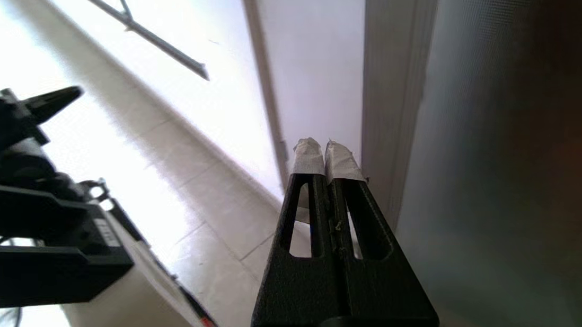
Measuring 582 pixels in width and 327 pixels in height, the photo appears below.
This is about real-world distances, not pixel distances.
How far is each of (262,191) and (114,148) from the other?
1.117m

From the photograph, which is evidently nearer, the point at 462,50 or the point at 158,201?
the point at 462,50

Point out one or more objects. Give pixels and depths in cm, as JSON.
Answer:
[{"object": "tiled floor", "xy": [208, 223], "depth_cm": 167.3}]

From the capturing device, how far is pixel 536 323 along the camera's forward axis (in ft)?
1.473

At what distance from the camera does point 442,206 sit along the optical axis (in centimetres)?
46.5

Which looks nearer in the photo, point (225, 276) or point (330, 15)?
point (330, 15)

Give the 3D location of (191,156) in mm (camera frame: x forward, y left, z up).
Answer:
(2021, 584, 42)

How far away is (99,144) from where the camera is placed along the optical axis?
7.316ft

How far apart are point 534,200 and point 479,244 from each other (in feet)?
0.379

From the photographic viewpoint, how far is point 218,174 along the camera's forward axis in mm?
1885

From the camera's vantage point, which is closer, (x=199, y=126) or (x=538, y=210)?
(x=538, y=210)

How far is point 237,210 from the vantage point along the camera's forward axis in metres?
1.705

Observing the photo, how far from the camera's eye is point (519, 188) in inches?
14.27

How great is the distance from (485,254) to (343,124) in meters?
0.533

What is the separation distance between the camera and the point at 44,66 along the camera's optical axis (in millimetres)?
3088

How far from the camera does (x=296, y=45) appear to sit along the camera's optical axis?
2.935 ft

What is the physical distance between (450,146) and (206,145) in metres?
1.788

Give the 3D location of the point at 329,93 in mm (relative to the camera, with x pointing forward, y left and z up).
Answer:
(892, -100, 182)
